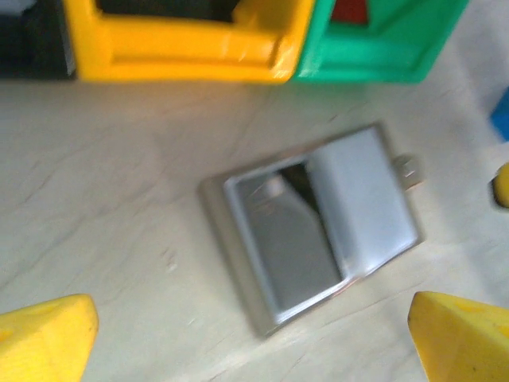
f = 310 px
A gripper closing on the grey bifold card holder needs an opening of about 10.3 cm.
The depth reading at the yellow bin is 17.6 cm.
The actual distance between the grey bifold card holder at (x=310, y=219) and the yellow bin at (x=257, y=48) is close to 11.1 cm.
